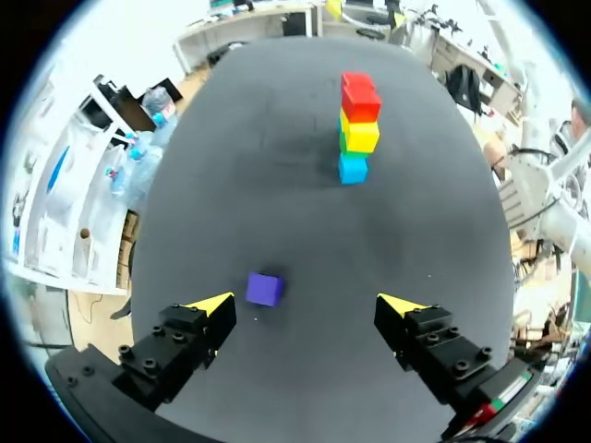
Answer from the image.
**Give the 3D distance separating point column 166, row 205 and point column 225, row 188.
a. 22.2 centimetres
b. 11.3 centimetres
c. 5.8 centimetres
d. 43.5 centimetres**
b

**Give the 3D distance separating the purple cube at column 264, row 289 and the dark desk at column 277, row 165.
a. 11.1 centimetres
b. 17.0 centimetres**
b

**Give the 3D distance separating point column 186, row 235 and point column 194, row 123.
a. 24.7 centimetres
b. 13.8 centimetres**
a

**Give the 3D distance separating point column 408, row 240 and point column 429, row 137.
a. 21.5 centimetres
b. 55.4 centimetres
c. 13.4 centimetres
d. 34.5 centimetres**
a

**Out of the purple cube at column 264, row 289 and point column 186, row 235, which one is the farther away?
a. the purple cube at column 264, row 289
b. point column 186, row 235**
b

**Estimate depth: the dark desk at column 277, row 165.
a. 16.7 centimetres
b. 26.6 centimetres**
b

